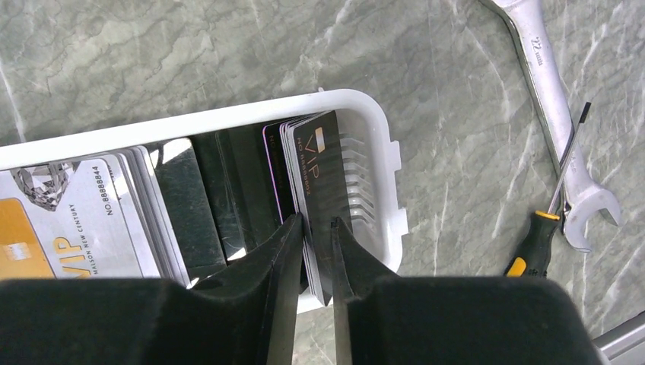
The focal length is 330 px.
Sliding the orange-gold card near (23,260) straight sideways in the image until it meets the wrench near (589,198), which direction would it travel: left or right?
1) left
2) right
2
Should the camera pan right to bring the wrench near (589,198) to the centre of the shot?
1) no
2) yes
2
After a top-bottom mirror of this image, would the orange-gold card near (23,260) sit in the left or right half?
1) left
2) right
1
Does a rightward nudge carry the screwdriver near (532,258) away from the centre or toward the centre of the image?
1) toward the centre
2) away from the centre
2
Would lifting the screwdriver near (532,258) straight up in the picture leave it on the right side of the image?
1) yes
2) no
1
